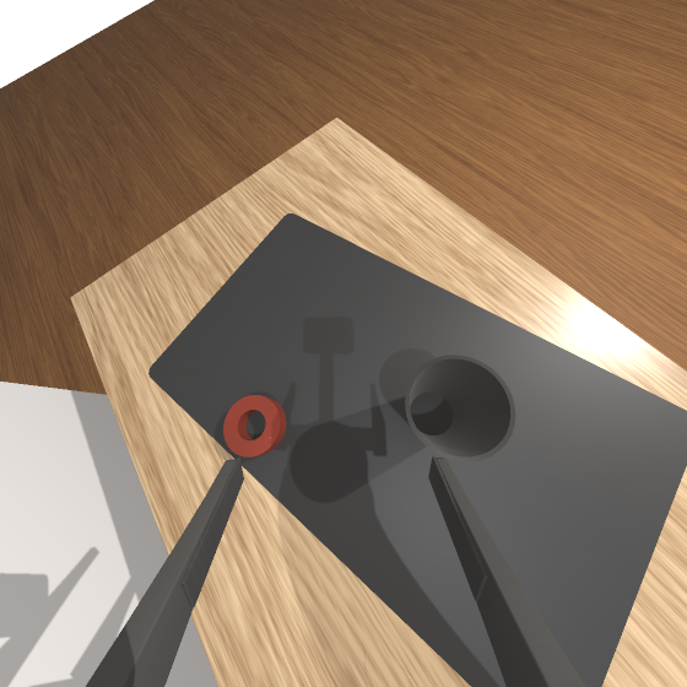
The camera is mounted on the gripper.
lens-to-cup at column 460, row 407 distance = 24.7 centimetres.
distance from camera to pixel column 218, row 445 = 29.3 centimetres.
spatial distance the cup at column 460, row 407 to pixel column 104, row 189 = 250.3 centimetres.
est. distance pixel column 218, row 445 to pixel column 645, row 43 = 286.6 centimetres.
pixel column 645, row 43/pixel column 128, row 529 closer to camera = Pixel column 128, row 529.
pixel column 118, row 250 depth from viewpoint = 151.3 centimetres.
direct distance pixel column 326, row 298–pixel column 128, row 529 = 54.0 centimetres.
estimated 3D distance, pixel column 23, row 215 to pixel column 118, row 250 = 93.7 centimetres.
